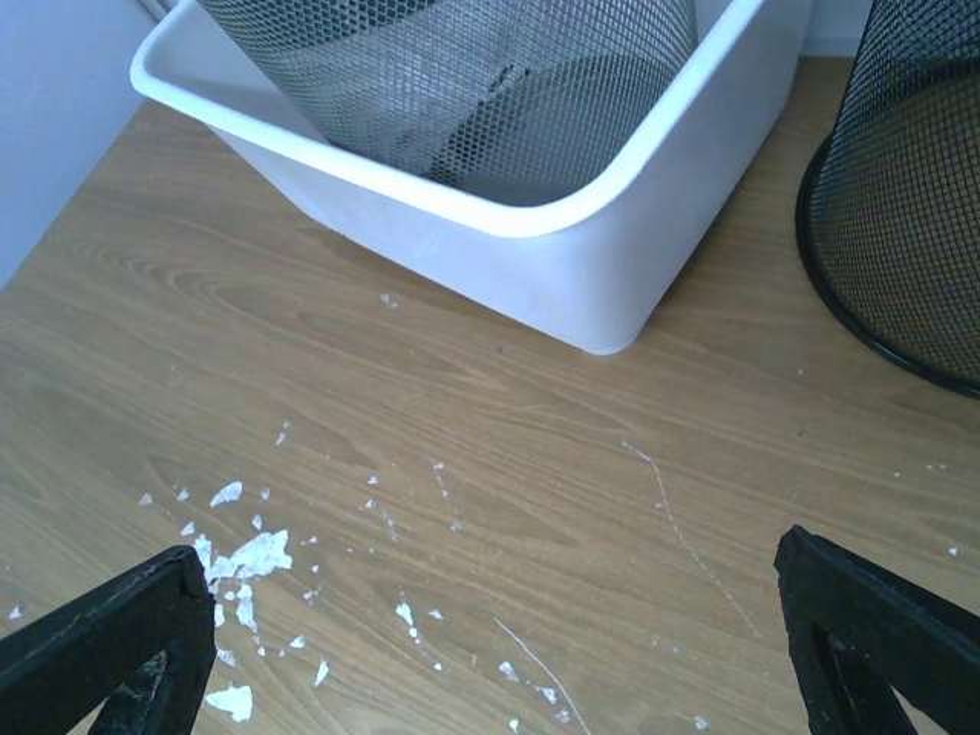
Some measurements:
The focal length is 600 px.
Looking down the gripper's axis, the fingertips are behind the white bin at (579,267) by 0.17 metres.
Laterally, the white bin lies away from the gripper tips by 0.04 metres right.
